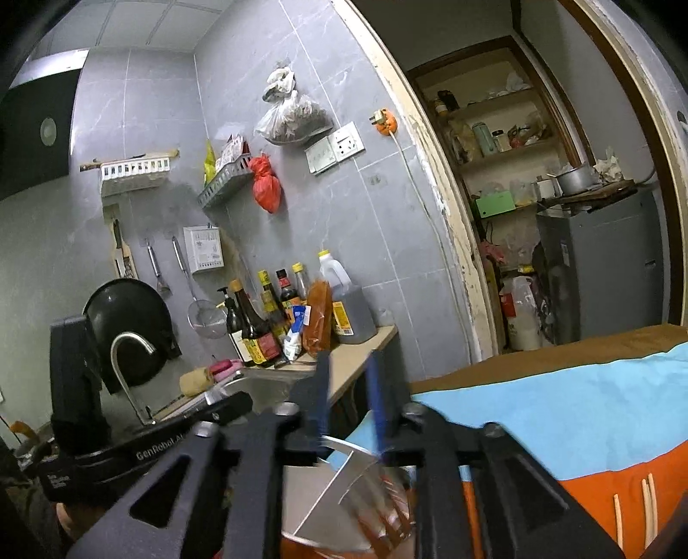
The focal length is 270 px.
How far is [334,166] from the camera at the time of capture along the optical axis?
65.9cm

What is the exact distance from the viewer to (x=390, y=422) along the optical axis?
0.265 feet

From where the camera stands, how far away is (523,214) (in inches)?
57.36

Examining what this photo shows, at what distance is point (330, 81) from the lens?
1.865 ft

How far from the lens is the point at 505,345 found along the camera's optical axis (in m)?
1.418

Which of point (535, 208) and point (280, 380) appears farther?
point (535, 208)

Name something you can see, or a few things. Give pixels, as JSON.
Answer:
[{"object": "steel fork", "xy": [370, 490]}, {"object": "pale chopsticks", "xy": [645, 499]}, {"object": "blue-and-orange cloth", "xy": [581, 422]}]

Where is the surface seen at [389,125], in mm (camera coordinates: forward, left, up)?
(533, -103, 390)

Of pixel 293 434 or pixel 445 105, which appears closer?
pixel 293 434

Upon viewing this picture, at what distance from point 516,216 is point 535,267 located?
0.427 m

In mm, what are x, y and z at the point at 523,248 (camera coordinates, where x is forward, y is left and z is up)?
(1481, -1204, 282)

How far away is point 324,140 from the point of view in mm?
635

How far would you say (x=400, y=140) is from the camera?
1.808ft

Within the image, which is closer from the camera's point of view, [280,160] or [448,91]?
[280,160]

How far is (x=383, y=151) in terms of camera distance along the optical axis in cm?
57.8

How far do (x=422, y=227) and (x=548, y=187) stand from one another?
1.369 meters

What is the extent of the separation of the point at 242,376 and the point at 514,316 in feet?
4.624

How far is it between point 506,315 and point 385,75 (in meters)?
1.358
